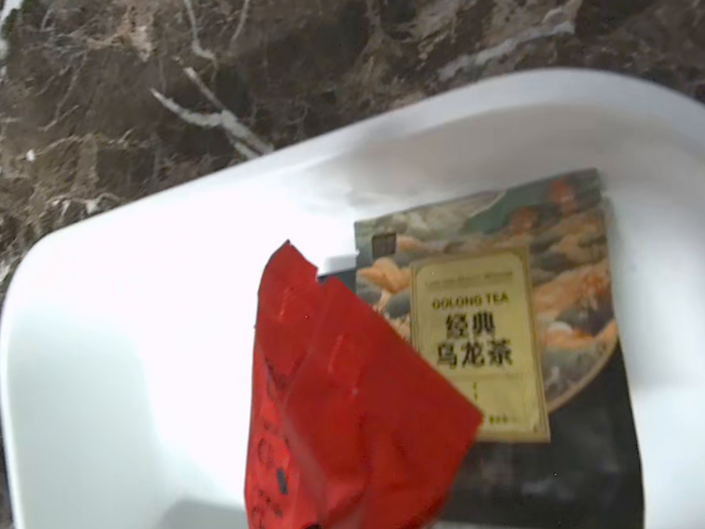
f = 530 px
**Question:** what is distance of the spot at pixel (374, 86) to the camera
(Unit: metres)
**Answer:** 0.186

**Question:** nearer the camera? the spot at pixel (184, 47) or the spot at pixel (679, 526)
**Answer:** spot at pixel (679, 526)

**Question:** How far is the spot at pixel (633, 462) from me, looking through this camera? (Unit: metres)
**Answer:** 0.139

**Question:** How far back from the lens is the spot at pixel (422, 41)? (Unit: metres)
**Answer:** 0.177

**Question:** Who is nearer to the camera, the spot at pixel (30, 161) or the spot at pixel (200, 10)?
**Answer:** spot at pixel (200, 10)

